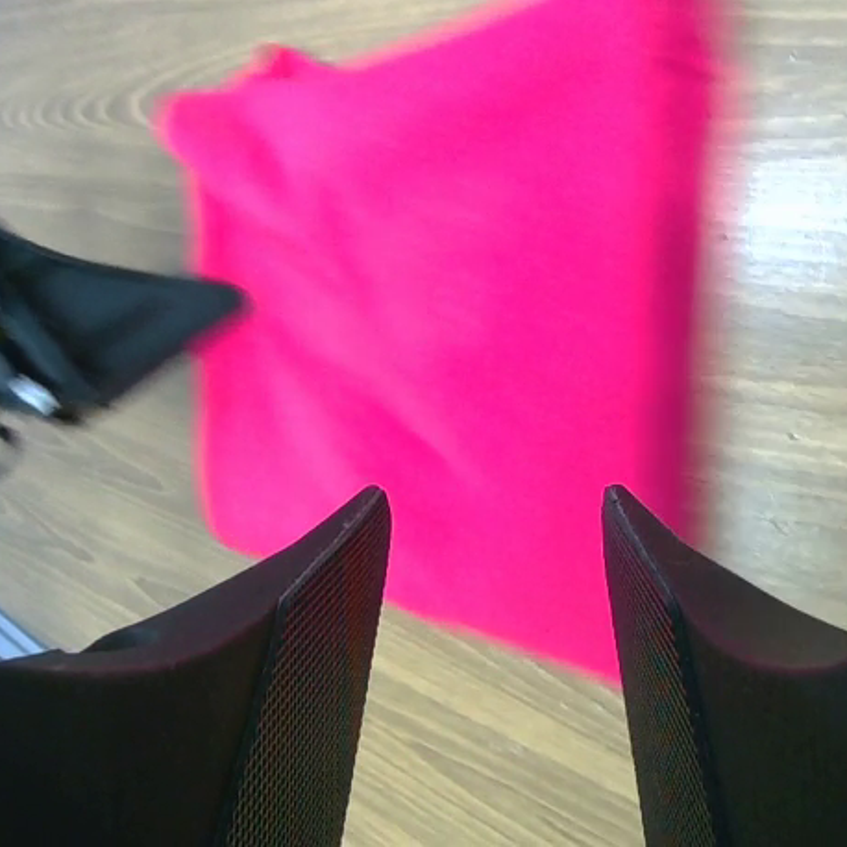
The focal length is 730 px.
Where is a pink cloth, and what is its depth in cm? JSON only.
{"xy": [452, 219], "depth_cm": 26.6}
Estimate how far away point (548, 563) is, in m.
0.262
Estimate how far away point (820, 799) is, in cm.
4.9
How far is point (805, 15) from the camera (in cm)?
20.2
